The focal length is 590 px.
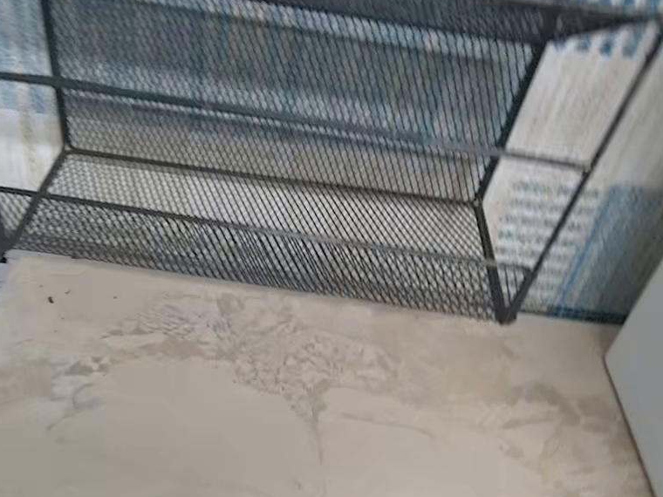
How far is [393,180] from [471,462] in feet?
0.654

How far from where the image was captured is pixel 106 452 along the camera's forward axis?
0.343m

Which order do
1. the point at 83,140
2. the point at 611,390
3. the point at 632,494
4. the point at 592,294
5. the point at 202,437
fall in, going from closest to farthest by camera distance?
1. the point at 202,437
2. the point at 632,494
3. the point at 83,140
4. the point at 611,390
5. the point at 592,294

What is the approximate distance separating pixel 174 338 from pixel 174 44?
0.196 metres

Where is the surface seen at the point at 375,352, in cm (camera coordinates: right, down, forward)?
(3.0, 7.6, 45.4)

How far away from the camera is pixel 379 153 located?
17.90 inches

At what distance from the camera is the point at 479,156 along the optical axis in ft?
1.498

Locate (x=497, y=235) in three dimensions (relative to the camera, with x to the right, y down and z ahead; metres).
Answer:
(0.131, -0.007, 0.511)

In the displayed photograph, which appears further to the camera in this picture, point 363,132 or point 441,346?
point 441,346

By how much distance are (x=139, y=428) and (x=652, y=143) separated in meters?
0.411

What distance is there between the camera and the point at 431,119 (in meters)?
0.445

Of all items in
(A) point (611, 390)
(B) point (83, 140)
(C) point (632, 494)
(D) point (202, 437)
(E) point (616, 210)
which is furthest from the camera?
(E) point (616, 210)

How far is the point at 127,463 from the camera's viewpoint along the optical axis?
1.115 ft

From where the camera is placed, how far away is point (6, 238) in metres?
0.471

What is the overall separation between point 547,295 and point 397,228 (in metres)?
0.162

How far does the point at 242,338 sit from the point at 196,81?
179 mm

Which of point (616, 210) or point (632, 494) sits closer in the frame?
point (632, 494)

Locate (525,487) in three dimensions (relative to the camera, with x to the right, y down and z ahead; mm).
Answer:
(121, 144, 385)

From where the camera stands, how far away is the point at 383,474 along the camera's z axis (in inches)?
14.60

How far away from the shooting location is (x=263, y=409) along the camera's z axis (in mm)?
391

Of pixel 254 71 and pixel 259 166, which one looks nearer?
pixel 254 71

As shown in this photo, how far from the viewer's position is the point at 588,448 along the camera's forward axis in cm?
42.0

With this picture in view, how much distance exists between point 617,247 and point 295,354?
277mm
